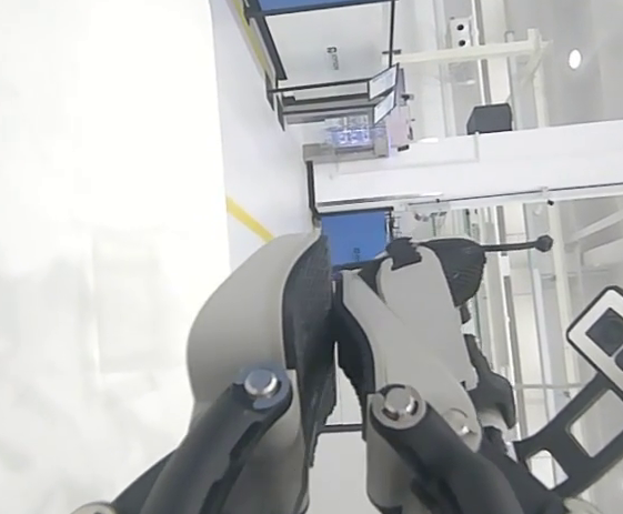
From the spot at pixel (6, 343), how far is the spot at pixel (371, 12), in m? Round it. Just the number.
2.58
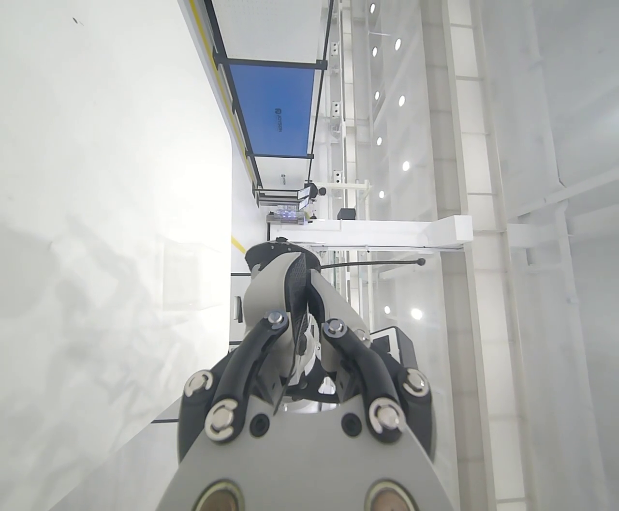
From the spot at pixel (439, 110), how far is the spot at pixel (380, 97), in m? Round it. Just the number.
1.43
